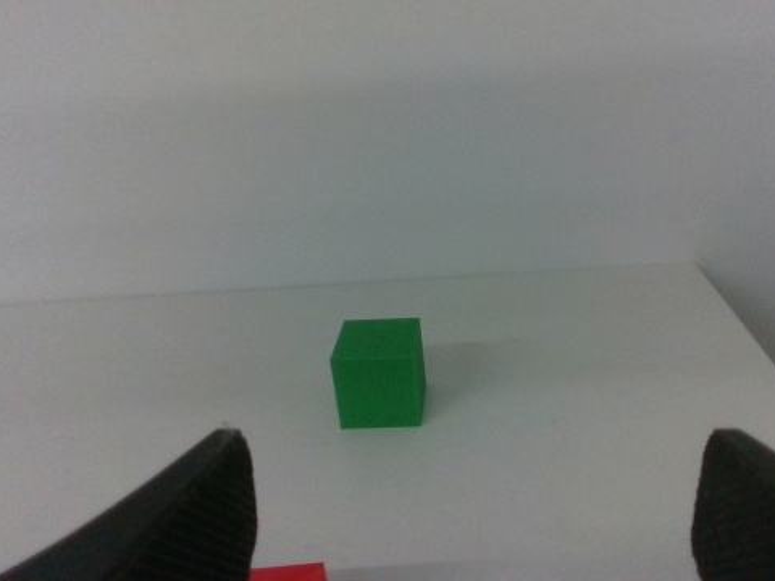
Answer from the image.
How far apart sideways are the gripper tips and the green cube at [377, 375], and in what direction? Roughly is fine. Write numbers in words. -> left by four centimetres
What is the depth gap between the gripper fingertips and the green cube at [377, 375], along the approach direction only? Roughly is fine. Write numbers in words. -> twenty-nine centimetres
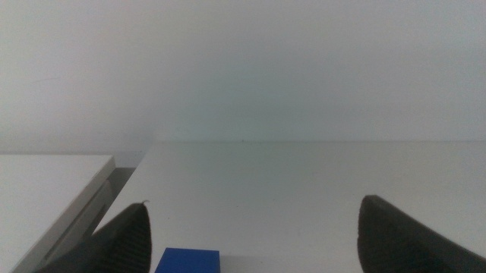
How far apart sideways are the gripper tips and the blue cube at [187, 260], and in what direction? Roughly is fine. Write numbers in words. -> left by five centimetres
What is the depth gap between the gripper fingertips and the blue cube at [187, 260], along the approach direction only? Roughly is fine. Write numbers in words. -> fourteen centimetres
